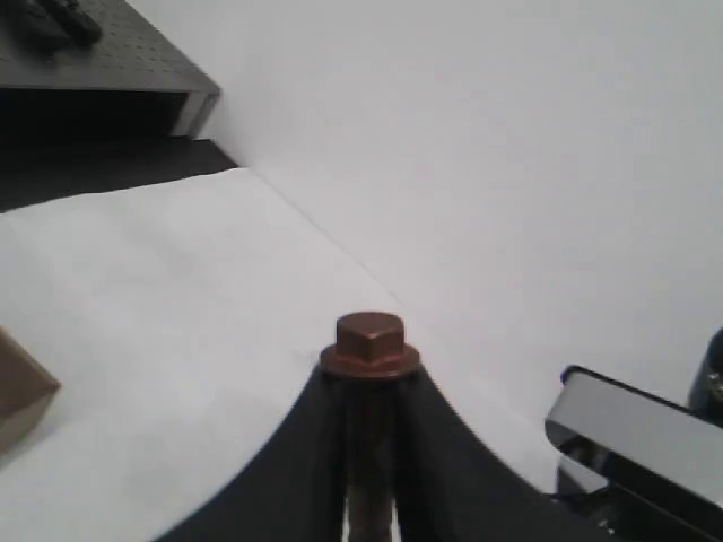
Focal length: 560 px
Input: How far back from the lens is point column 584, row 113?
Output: I'd estimate 55.1 cm.
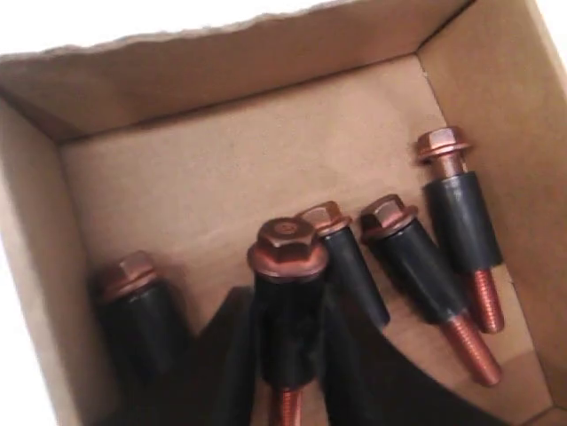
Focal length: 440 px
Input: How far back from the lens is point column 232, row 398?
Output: I'd estimate 7.4 cm.
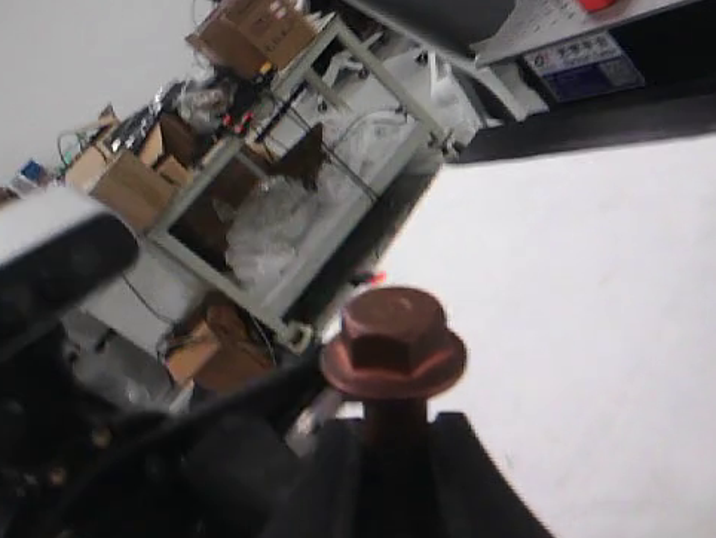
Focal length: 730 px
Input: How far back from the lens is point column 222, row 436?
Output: I'd estimate 23.4 cm.
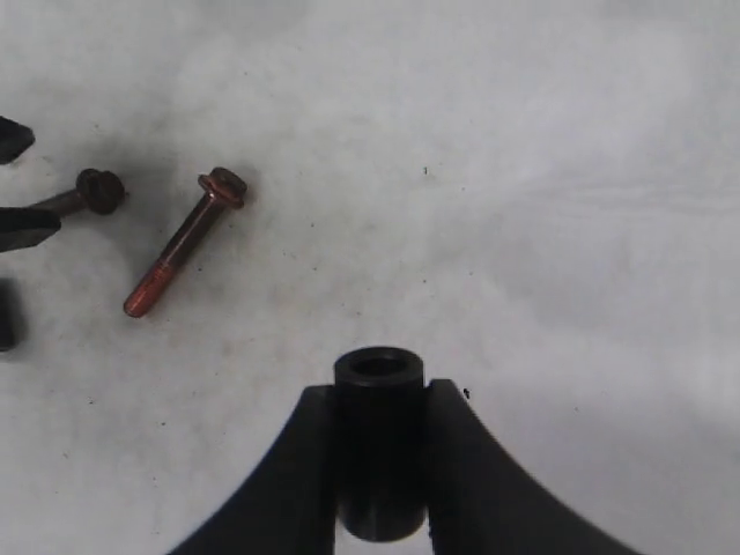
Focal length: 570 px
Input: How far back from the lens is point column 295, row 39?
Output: I'd estimate 21.0 cm.
